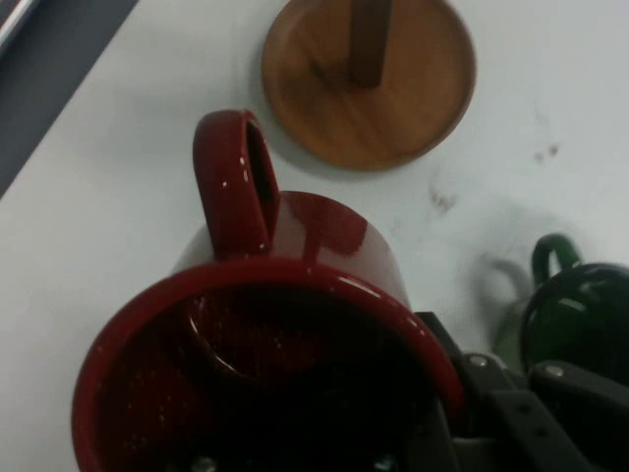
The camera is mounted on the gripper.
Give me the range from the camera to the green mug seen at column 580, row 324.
31.5 cm

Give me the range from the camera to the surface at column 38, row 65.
43.6 cm

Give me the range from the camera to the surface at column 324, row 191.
40.9 cm

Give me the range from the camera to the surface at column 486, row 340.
38.6 cm

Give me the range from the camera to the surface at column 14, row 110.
42.9 cm

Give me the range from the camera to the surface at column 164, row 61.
43.3 cm

